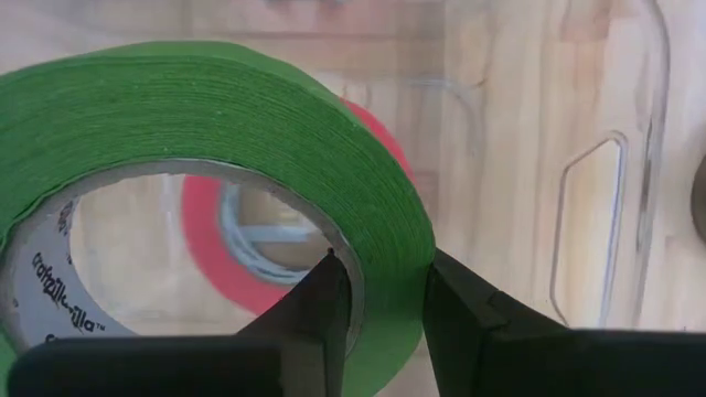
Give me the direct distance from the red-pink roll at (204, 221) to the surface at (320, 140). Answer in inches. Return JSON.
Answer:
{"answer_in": 5.3}
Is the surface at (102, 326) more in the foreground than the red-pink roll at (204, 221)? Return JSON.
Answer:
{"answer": true}
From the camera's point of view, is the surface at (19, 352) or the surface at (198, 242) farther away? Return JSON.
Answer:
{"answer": "surface at (198, 242)"}
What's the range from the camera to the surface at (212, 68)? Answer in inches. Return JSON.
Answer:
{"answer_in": 2.4}
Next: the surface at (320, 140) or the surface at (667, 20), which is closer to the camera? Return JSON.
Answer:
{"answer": "surface at (320, 140)"}
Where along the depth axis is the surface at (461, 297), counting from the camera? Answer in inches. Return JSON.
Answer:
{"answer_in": 2.9}
